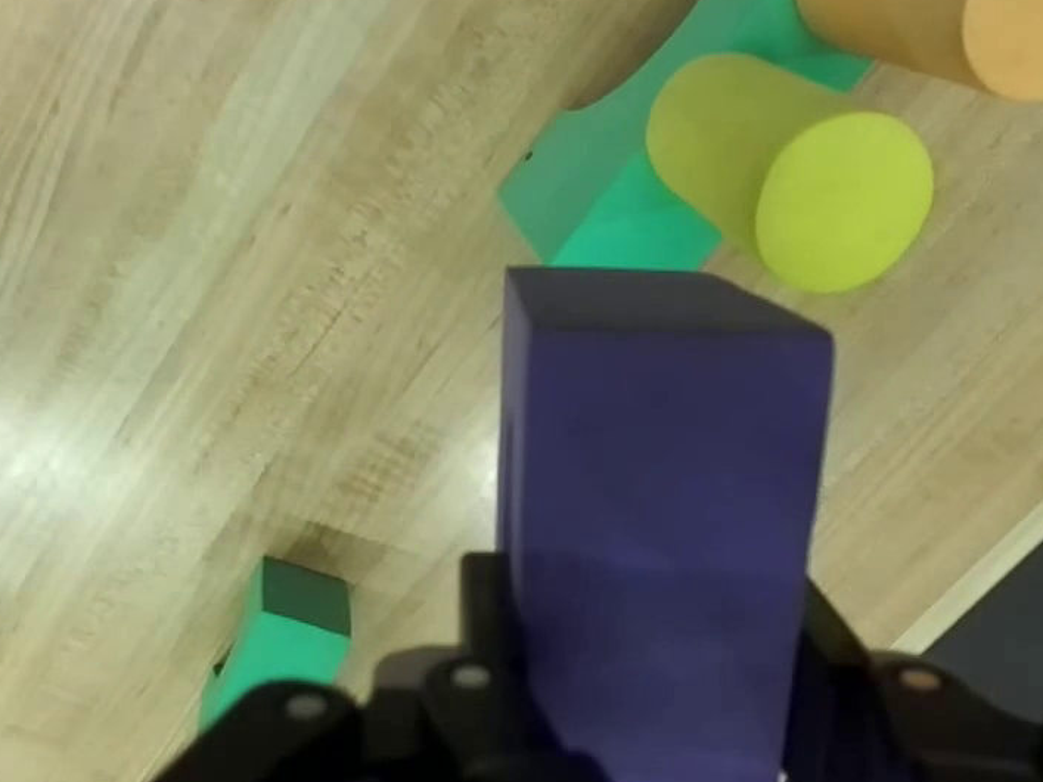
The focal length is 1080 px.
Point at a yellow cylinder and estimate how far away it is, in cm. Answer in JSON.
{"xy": [795, 167], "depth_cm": 21.8}
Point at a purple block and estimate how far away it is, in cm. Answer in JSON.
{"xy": [664, 371], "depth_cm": 13.3}
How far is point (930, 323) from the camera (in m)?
0.422
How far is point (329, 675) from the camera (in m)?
0.422
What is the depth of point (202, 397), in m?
0.394
